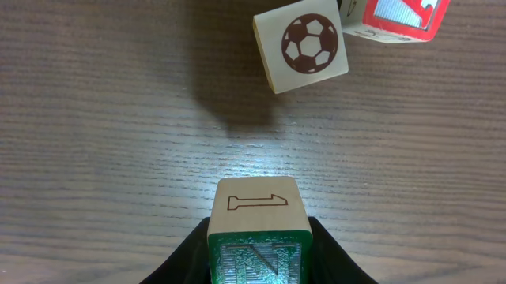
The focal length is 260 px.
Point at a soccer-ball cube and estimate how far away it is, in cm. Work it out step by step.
Pixel: (300, 48)
Edges: (261, 55), (341, 32)
Size in pixels = sqrt((341 - 261)**2 + (55 - 32)**2) = 83 px
True size ~ 3.1 cm
Depth = focal length * true size / size in pixels = 260 * 3.1 / 83 = 9.7 cm
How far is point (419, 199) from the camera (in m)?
0.156
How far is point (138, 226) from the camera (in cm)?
15.5
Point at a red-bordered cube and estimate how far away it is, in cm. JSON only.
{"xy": [400, 18], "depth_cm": 9.4}
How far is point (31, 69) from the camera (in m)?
0.123
